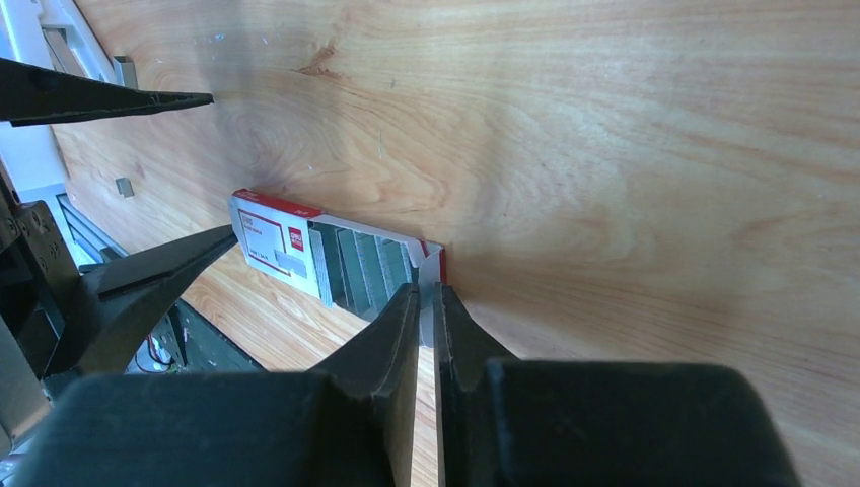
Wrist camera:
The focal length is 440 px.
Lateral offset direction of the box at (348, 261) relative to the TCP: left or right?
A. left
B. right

A.

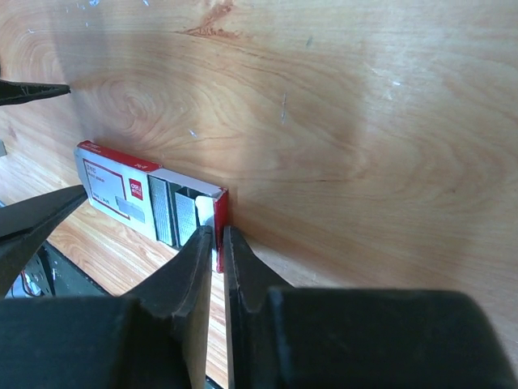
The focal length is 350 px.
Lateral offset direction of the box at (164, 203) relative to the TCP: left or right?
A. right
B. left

B.

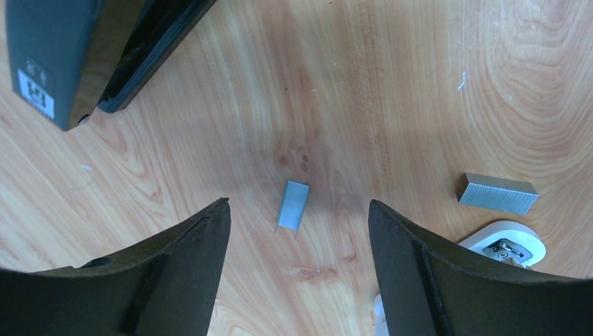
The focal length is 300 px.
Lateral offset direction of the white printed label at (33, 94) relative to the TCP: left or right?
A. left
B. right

A.

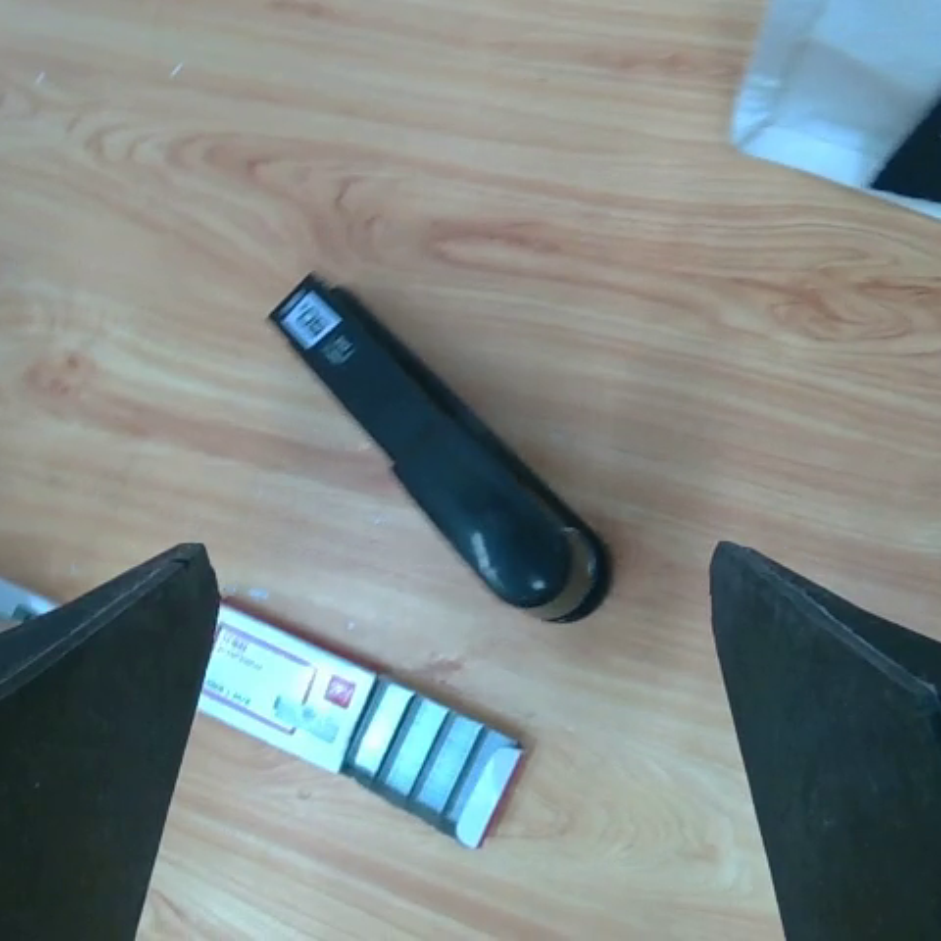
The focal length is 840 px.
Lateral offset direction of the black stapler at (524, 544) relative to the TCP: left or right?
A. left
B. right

B.

